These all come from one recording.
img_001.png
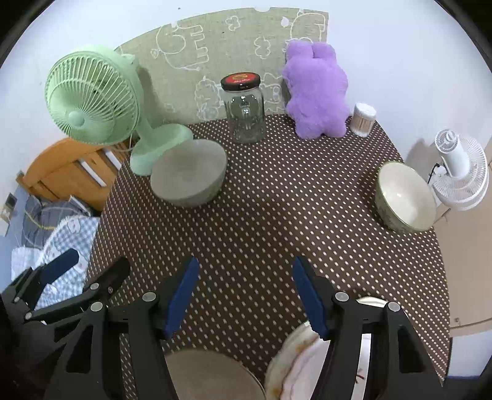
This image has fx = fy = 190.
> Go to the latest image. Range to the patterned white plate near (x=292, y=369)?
139 millimetres
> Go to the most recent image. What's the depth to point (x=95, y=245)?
300 millimetres
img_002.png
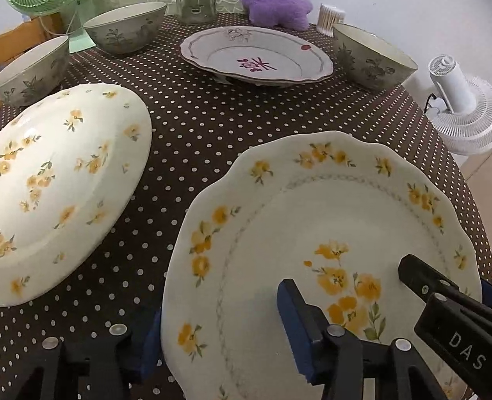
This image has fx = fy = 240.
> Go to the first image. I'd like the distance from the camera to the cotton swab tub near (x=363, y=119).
326 millimetres
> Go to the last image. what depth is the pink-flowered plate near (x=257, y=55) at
274 millimetres
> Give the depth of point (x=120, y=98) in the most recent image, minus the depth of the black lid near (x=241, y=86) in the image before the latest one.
-106 millimetres
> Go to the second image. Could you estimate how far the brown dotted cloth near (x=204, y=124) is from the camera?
197 millimetres
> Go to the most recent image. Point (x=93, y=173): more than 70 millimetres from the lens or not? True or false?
True
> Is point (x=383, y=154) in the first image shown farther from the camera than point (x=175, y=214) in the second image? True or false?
True
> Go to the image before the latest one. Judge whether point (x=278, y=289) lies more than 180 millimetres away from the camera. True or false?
True
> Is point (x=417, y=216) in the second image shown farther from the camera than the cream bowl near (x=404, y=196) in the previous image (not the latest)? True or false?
False
